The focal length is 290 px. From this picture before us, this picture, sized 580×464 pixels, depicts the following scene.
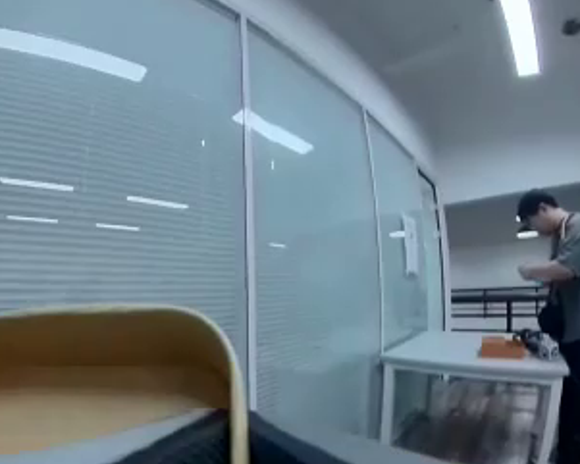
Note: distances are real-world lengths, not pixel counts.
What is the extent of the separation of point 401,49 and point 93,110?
3320 millimetres

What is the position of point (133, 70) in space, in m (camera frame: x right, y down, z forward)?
(-0.470, -0.530, 0.787)

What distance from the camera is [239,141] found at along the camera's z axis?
1.076m

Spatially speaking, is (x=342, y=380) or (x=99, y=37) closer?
(x=99, y=37)

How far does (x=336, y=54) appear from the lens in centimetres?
193.4

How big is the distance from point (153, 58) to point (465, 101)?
393.7 cm

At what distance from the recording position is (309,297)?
4.096 ft

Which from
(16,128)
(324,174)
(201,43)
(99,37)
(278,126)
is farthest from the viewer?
(324,174)

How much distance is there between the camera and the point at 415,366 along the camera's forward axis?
1.525 meters

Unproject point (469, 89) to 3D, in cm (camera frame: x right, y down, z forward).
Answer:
(228.2, -180.5, 335.0)

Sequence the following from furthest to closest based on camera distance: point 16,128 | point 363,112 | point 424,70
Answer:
1. point 424,70
2. point 363,112
3. point 16,128

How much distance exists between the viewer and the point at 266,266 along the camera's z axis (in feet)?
3.536

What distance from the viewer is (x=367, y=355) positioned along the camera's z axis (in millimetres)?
1594

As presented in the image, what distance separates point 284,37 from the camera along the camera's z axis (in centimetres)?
143.2

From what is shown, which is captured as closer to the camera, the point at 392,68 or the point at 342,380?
the point at 342,380

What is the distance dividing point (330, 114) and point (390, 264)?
1.056 m

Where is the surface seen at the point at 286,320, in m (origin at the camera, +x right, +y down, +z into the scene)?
(-0.010, 0.349, 1.115)

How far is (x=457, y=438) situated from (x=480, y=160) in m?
3.067

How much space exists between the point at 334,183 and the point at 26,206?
135.7 cm

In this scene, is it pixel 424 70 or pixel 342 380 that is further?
pixel 424 70

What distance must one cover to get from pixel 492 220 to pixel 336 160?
12.456 ft

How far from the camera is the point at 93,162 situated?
66.0cm

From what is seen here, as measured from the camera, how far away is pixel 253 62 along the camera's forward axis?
1.229 meters
